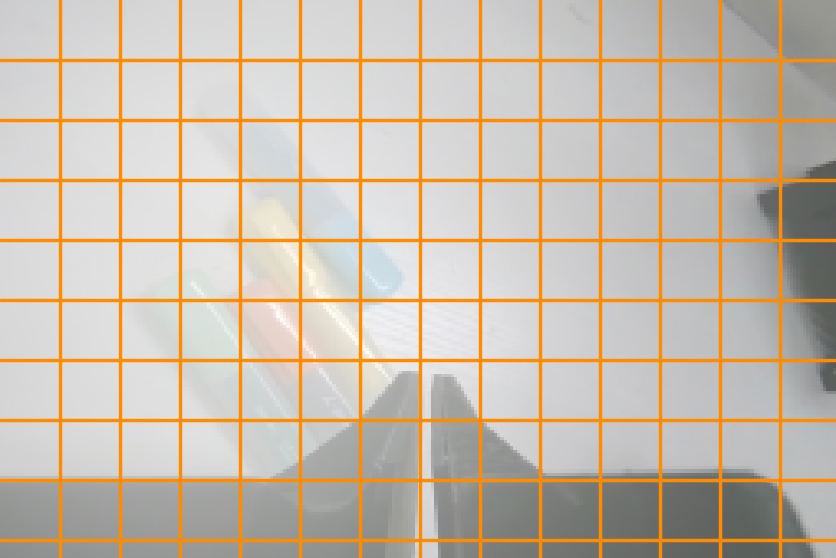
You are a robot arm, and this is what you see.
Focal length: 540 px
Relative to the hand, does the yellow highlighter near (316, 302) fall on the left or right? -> left
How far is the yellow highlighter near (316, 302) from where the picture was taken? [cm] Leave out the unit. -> 24.3
